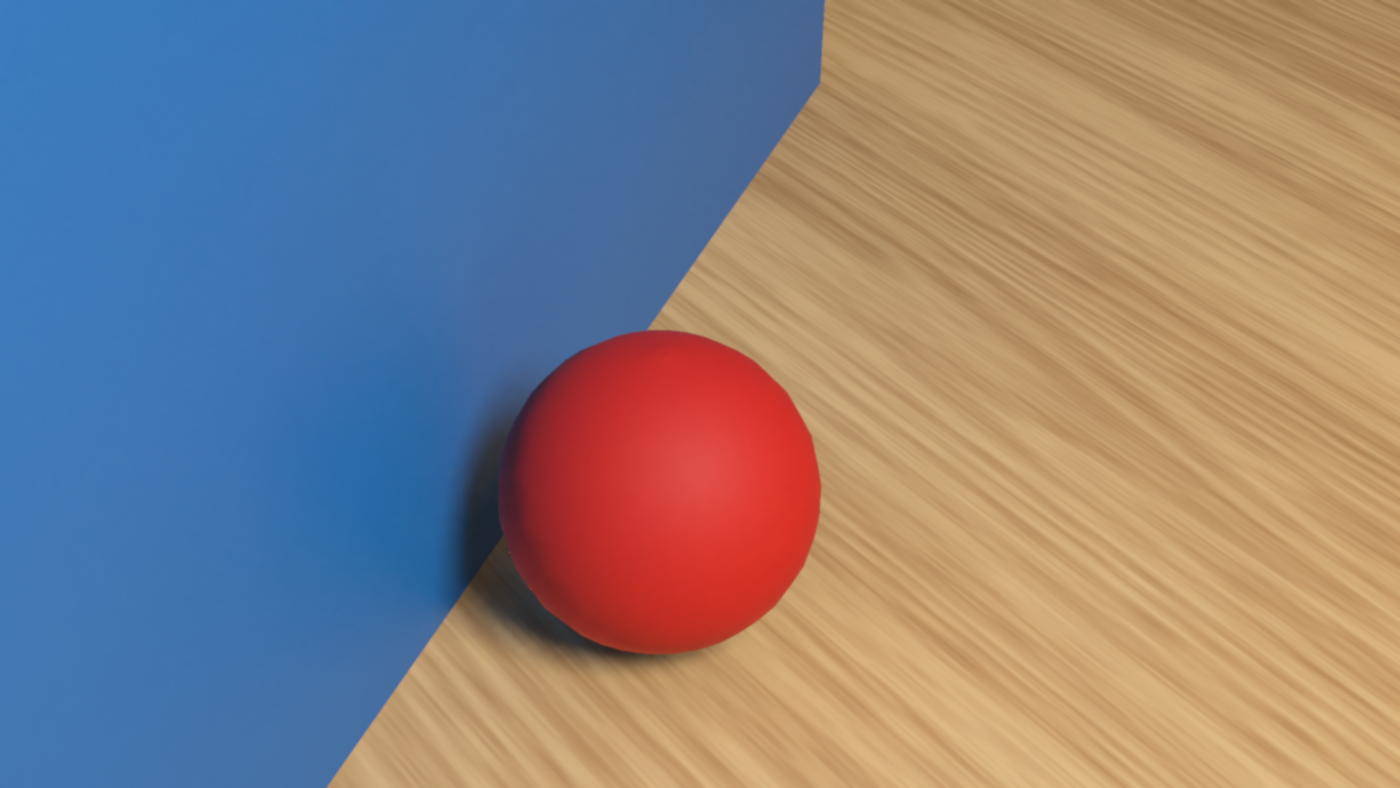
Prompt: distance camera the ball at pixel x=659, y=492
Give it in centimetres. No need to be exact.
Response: 34

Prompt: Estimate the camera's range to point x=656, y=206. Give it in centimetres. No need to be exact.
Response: 45

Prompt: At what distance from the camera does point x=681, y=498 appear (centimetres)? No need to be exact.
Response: 34

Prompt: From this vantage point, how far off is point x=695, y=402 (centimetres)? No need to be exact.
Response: 35

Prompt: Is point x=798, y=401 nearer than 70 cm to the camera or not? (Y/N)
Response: Y

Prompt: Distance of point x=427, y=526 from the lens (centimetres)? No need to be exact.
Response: 36

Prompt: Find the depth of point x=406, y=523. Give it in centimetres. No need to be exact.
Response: 35

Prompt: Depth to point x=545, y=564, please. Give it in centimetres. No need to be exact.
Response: 35

